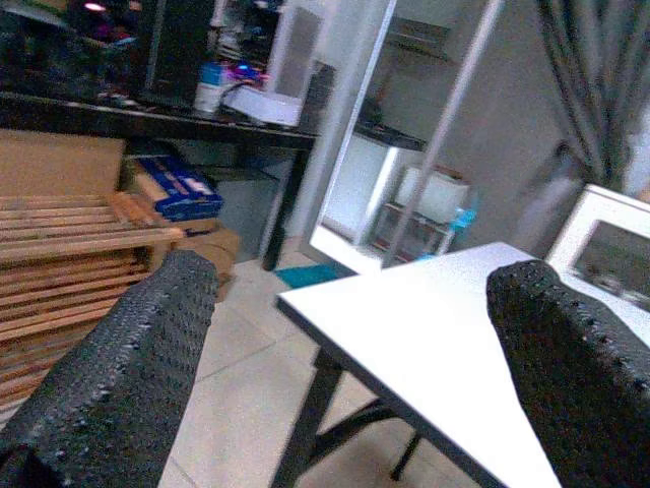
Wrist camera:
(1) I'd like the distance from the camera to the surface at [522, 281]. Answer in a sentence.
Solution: The distance from the camera to the surface at [522, 281] comes out to 8.9 cm.
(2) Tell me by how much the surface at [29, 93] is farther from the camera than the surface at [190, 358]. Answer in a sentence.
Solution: Taking the surface at [190, 358] as the reference, the surface at [29, 93] is farther away by 85.0 cm.
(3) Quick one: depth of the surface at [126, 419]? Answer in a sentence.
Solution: The surface at [126, 419] has a depth from the camera of 6.1 cm.
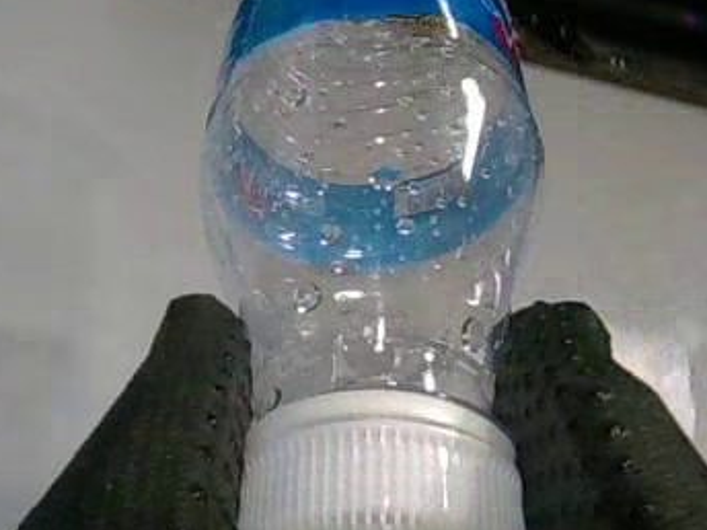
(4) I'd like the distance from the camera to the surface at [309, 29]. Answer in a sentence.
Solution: The distance from the camera to the surface at [309, 29] comes out to 12.1 cm.
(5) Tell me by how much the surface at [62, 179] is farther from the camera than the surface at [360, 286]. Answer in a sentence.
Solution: Taking the surface at [360, 286] as the reference, the surface at [62, 179] is farther away by 16.9 cm.
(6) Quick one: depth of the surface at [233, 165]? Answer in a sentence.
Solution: The surface at [233, 165] has a depth from the camera of 11.8 cm.
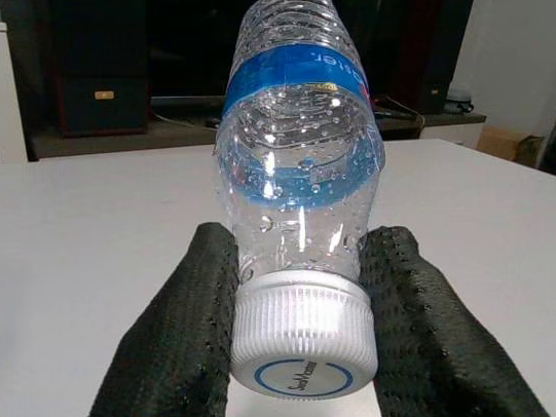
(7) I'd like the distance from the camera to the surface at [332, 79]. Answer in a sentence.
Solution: The distance from the camera to the surface at [332, 79] comes out to 12.3 cm.
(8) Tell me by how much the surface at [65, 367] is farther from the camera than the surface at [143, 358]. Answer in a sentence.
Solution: Taking the surface at [143, 358] as the reference, the surface at [65, 367] is farther away by 19.2 cm.
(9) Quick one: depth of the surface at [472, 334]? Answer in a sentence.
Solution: The surface at [472, 334] has a depth from the camera of 6.4 cm.
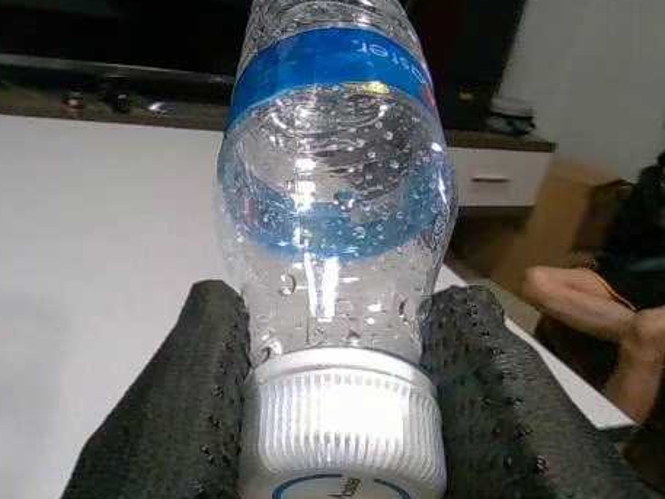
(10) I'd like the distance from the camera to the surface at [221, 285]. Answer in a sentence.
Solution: The distance from the camera to the surface at [221, 285] comes out to 9.9 cm.
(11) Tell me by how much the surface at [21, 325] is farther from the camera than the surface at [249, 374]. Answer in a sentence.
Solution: Taking the surface at [249, 374] as the reference, the surface at [21, 325] is farther away by 25.9 cm.
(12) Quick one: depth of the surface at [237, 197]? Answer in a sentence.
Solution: The surface at [237, 197] has a depth from the camera of 11.3 cm.
